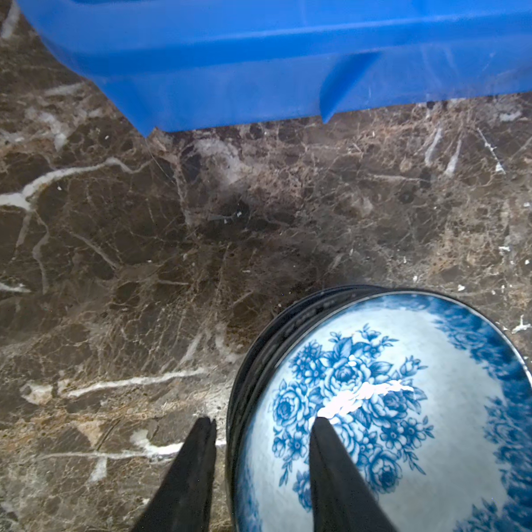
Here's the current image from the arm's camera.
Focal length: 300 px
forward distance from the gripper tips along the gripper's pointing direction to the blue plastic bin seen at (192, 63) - 4.0 cm
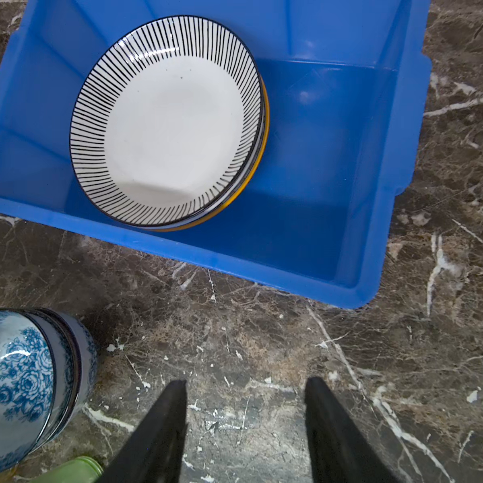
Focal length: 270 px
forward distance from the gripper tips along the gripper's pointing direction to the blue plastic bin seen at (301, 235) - 18.3 cm
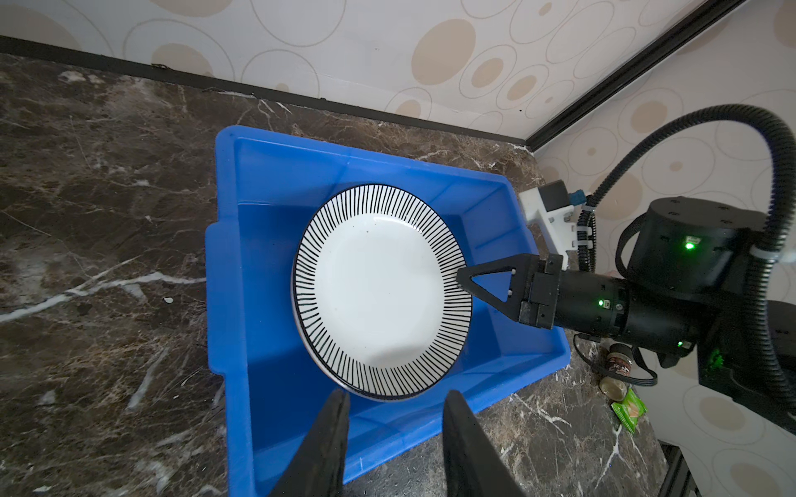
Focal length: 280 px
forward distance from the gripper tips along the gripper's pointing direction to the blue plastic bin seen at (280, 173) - 20.4 cm
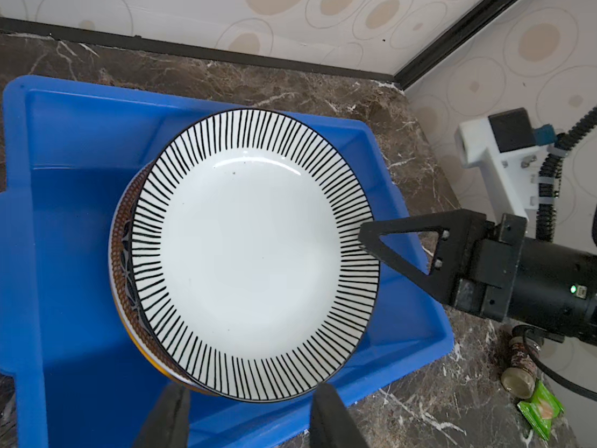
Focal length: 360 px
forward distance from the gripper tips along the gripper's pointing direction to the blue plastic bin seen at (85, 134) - 21.6 cm
